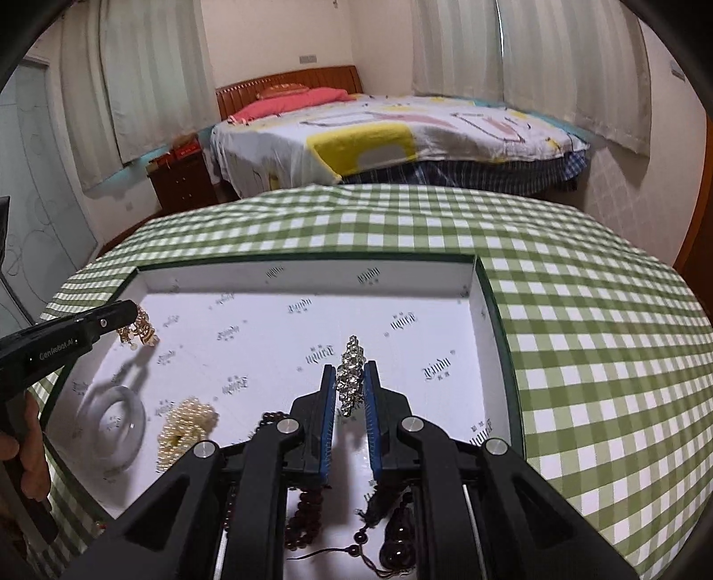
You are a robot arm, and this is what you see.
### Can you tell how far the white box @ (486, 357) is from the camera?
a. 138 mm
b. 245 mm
a.

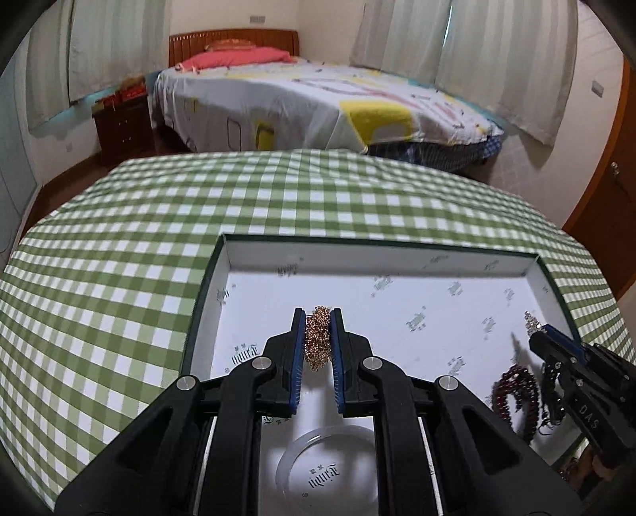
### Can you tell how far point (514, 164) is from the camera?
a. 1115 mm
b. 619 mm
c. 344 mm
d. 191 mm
a.

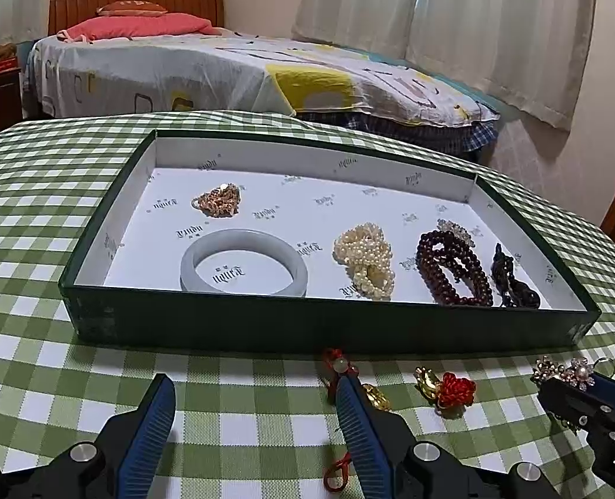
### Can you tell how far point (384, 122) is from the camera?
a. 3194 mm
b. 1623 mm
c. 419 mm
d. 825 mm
d.

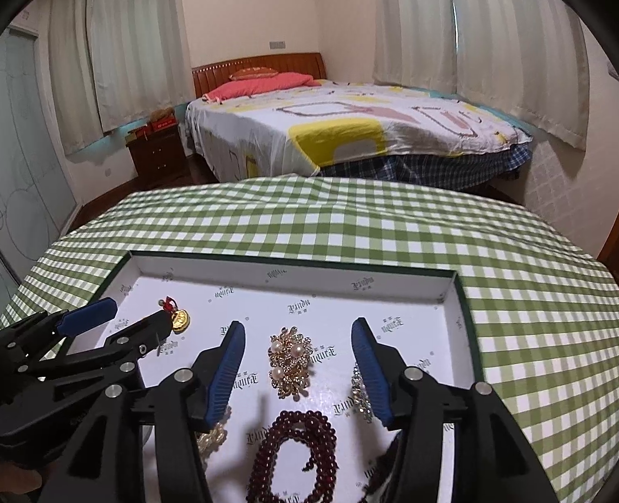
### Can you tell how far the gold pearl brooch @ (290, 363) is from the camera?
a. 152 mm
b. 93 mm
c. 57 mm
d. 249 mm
a.

